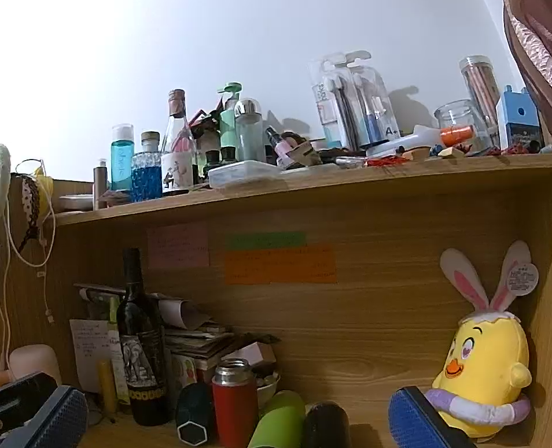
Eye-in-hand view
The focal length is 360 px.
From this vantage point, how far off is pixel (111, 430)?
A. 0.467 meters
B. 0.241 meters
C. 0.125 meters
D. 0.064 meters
A
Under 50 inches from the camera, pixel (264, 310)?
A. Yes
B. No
A
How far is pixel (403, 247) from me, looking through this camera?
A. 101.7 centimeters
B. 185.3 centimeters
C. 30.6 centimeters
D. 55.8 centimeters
D
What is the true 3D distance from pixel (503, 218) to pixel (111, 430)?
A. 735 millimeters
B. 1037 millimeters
A
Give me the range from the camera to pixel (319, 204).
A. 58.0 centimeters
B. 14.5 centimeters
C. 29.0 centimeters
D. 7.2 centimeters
A
